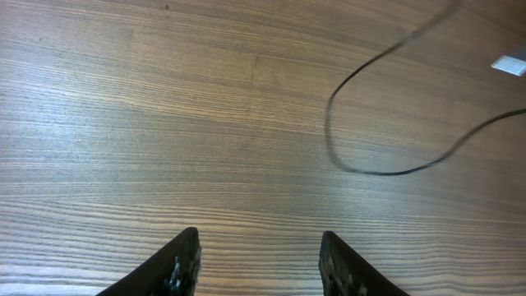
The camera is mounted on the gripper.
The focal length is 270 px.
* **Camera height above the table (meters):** 0.368
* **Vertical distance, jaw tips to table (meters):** 0.275
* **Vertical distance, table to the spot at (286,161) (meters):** 0.000
